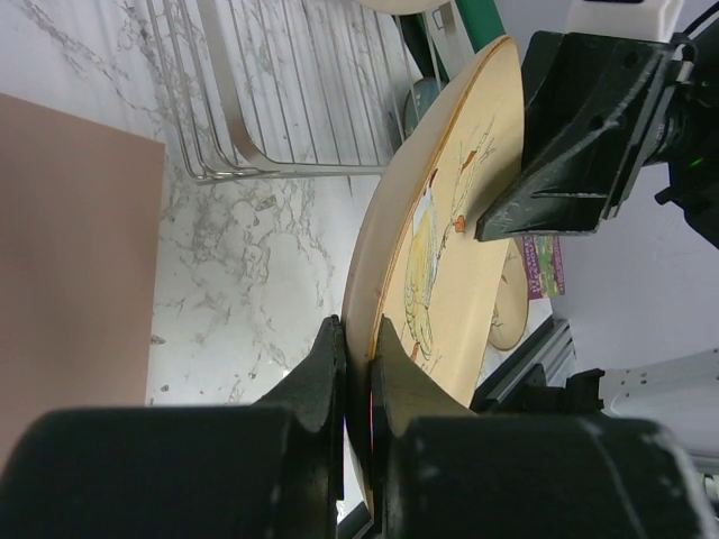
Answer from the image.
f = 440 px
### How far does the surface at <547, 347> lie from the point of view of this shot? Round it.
84cm.

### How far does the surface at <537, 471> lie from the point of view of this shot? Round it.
3cm.

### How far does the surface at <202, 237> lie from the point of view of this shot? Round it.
34cm.

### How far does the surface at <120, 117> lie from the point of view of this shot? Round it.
30cm.

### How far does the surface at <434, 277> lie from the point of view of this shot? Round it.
20cm.

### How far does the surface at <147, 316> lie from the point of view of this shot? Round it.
29cm.

